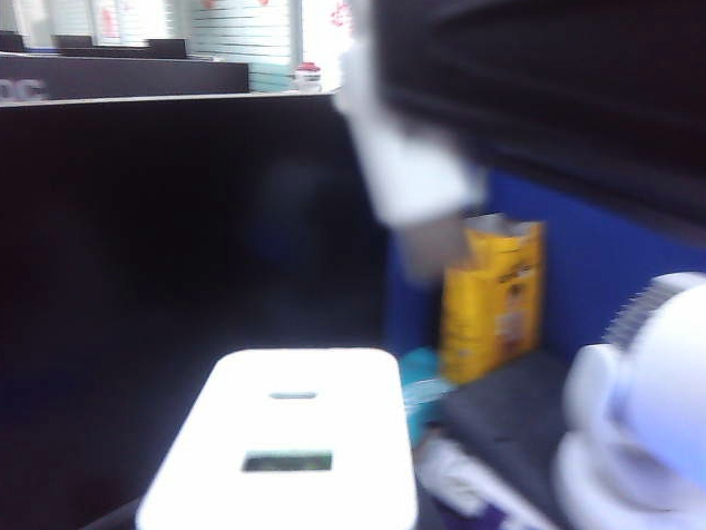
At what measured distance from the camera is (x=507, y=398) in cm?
74.5

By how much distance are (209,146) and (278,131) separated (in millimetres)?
68

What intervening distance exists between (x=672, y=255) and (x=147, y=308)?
680 millimetres

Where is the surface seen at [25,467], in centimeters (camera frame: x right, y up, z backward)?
(-24.7, -15.3, -38.6)

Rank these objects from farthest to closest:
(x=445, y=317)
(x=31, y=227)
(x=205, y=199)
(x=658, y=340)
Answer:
(x=445, y=317) → (x=658, y=340) → (x=205, y=199) → (x=31, y=227)

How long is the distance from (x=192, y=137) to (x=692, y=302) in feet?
1.520

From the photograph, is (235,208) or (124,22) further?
(124,22)

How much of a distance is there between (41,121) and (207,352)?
0.234 meters

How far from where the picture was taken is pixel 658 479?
0.538 m

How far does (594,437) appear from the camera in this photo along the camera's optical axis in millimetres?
533

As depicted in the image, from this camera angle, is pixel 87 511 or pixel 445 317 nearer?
pixel 87 511

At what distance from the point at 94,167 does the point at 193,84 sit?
14.89 inches

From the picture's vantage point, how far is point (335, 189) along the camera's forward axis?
1.698ft

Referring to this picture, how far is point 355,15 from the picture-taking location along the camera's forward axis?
0.047 m

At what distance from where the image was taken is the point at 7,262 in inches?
13.12

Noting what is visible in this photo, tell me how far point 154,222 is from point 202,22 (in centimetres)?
445.5

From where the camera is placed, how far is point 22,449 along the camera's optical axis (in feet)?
1.246

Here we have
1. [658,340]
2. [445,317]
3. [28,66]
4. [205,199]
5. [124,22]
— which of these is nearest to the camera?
[205,199]

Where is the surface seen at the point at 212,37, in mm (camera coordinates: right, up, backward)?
(-1149, 1860, -4170)

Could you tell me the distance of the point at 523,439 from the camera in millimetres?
675

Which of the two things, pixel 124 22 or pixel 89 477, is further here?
pixel 124 22

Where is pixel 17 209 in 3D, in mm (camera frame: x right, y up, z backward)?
(-214, 35, -328)

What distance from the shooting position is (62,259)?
35.7 cm
